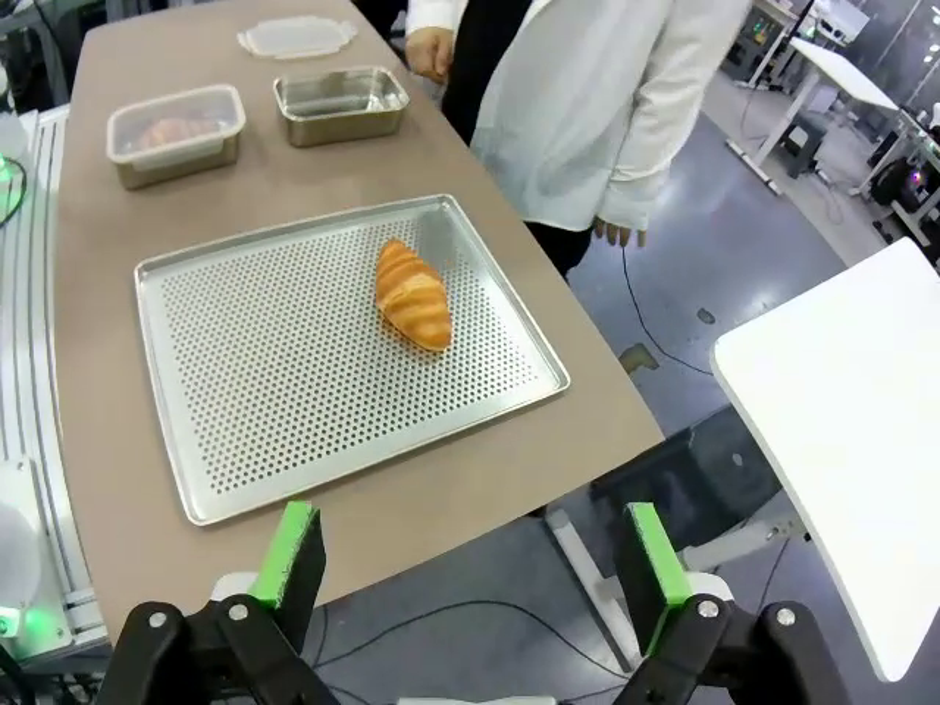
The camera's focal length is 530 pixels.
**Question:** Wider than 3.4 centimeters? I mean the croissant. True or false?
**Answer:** true

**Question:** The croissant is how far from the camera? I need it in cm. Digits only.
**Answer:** 53.5

